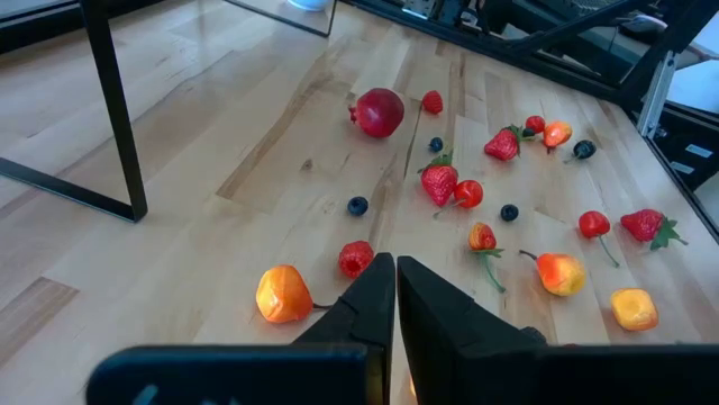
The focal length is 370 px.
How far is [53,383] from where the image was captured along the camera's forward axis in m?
0.17

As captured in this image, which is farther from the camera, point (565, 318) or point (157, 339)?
point (565, 318)

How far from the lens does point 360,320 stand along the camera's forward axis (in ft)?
0.22

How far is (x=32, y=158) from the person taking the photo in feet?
0.85

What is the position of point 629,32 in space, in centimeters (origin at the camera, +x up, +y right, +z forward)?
(31.9, 49.1, 66.1)

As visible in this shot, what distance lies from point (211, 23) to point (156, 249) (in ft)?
1.18

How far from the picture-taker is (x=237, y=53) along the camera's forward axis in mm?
432

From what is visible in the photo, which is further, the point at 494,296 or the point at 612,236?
the point at 612,236

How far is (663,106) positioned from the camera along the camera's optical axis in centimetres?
62.8

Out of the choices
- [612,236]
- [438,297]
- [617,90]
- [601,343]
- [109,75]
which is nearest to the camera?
[438,297]

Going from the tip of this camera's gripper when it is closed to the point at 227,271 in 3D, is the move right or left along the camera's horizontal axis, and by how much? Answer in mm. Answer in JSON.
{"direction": "left", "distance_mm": 98}

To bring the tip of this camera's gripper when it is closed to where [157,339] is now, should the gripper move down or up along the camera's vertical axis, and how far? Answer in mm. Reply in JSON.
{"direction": "down", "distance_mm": 53}

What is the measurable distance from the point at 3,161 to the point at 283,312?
22.5cm

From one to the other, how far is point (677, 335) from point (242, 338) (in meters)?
0.34

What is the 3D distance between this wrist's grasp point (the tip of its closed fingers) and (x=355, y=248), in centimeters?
14.6

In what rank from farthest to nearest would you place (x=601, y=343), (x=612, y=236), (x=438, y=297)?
(x=612, y=236) → (x=601, y=343) → (x=438, y=297)

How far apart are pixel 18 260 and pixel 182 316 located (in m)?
0.10

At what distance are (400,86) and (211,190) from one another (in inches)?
11.67

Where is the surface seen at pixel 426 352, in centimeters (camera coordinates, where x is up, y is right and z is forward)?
(-3.0, 1.3, 7.5)

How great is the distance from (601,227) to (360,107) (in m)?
0.26

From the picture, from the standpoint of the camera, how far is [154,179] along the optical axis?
0.893ft

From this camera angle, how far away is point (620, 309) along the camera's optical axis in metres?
0.28

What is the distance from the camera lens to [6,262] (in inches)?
8.04

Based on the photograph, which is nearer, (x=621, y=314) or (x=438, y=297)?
(x=438, y=297)

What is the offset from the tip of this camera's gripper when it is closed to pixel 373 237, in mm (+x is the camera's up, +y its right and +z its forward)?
(-6, -2, 180)

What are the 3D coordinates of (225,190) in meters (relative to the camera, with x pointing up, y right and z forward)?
(0.012, -0.107, 0.283)

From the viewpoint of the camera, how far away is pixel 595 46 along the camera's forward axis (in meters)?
0.70
